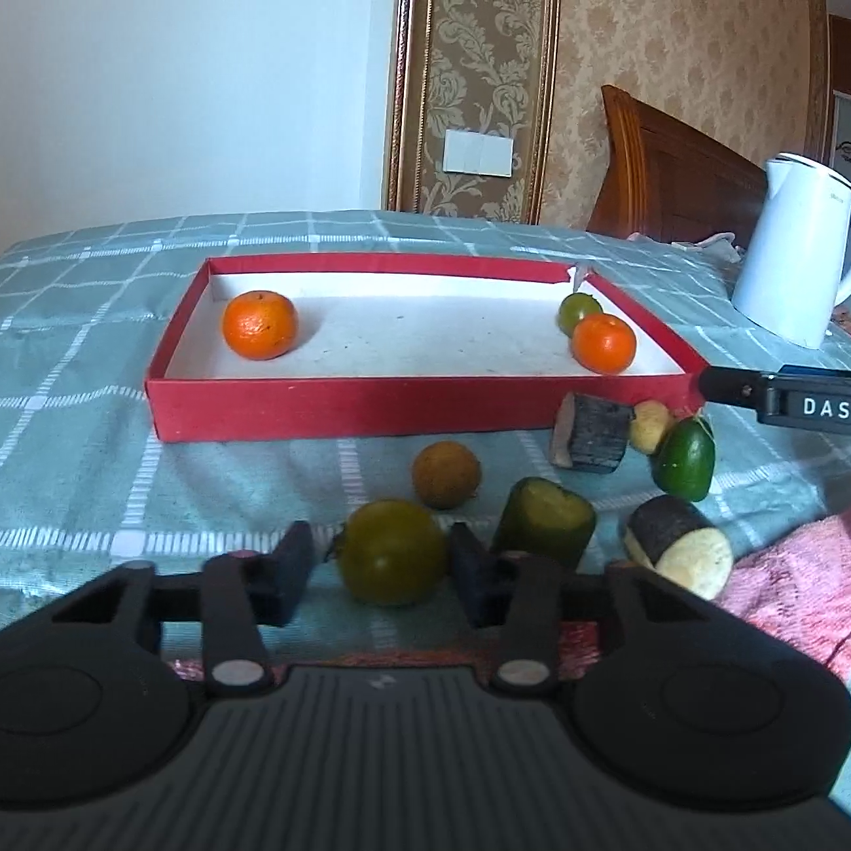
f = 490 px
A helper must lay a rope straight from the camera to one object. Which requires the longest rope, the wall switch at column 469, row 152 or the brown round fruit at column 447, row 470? the wall switch
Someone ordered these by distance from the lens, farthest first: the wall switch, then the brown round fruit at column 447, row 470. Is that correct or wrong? correct
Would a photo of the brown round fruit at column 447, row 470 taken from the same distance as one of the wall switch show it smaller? yes
